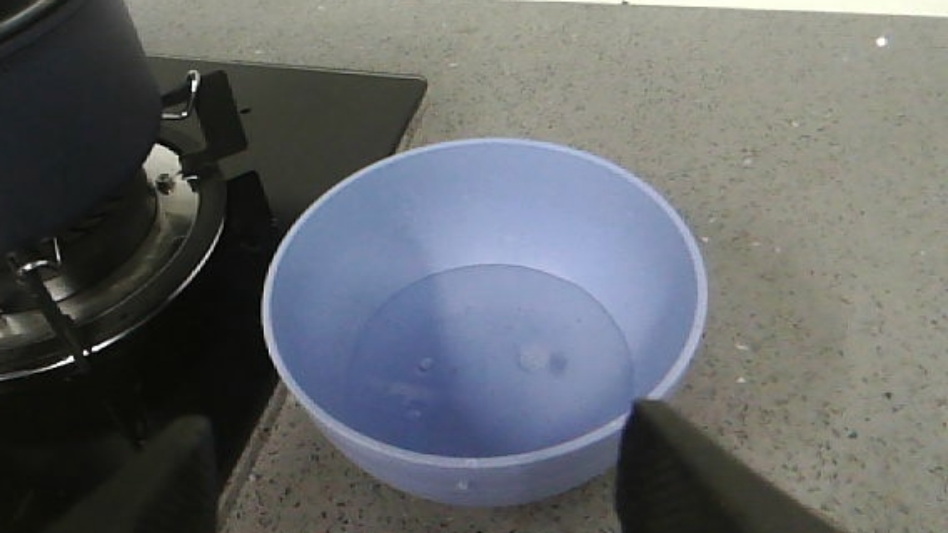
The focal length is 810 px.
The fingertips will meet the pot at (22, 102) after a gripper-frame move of 13.6 centimetres to the left, 1.7 centimetres up and 18.8 centimetres forward.
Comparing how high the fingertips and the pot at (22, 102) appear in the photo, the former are lower.
